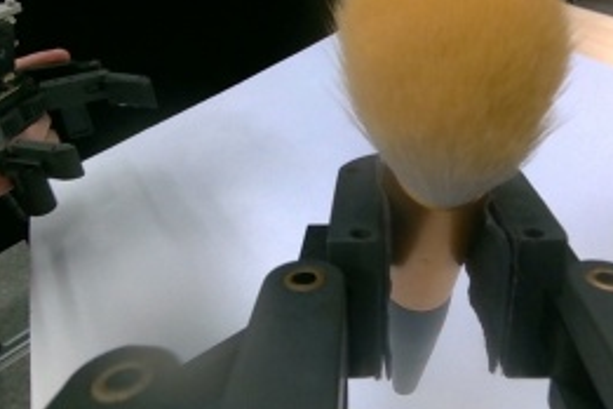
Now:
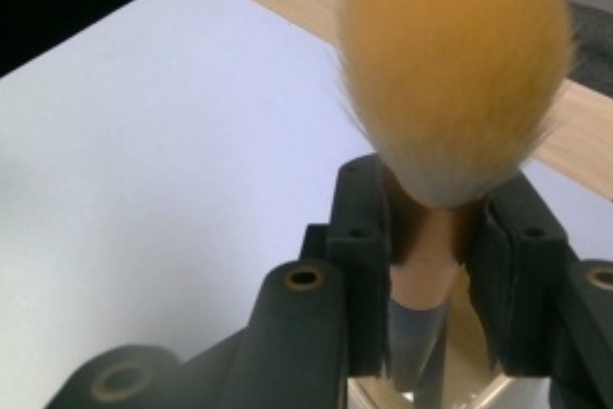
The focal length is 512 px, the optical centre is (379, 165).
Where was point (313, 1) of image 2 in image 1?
hidden
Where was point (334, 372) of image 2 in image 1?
on the gripper
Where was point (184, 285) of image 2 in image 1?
hidden
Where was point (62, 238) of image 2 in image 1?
[314, 193]
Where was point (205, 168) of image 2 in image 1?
hidden
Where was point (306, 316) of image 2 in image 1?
on the gripper
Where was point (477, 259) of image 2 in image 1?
on the gripper
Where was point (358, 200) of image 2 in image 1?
on the gripper
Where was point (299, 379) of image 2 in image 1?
on the gripper
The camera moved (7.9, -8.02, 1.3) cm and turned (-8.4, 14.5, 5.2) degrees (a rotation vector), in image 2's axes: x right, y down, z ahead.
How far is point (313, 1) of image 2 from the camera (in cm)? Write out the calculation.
Match in image 1: hidden, so can't triangulate
Depth by eye ≈ 55.4 cm
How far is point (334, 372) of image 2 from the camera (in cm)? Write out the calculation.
Match in image 1: it moves with the camera, so can't triangulate
Depth by eye ≈ 5.4 cm
